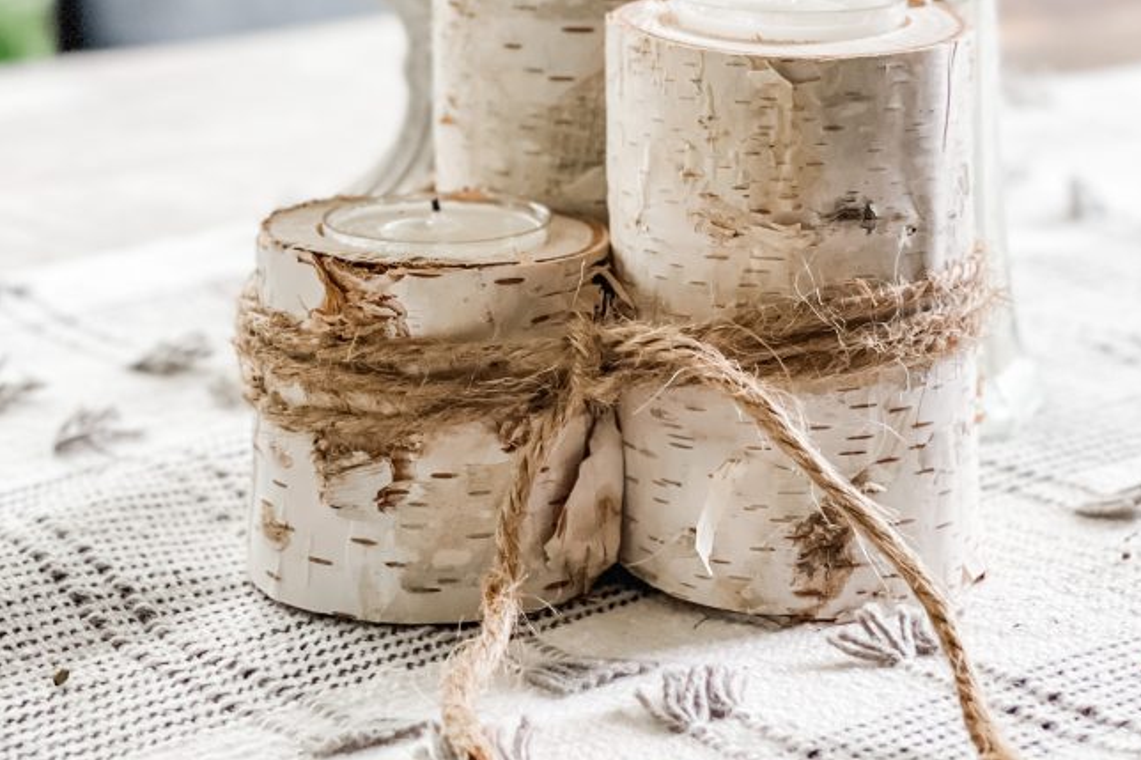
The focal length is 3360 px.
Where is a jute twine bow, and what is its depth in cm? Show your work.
Location: (594, 380)
Endpoints: (252, 401), (970, 341)
Apparent size = sqrt((970 - 252)^2 + (401 - 341)^2) = 721 px
True size ≈ 12.7 cm
Distance from the camera = focal length * true size / apparent size = 3360 * 12.7 / 721 = 59.2 cm
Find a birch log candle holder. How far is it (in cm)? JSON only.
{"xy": [768, 224], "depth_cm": 58.6}
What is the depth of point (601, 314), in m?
0.607
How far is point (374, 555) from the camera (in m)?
0.595
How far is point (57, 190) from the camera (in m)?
0.898
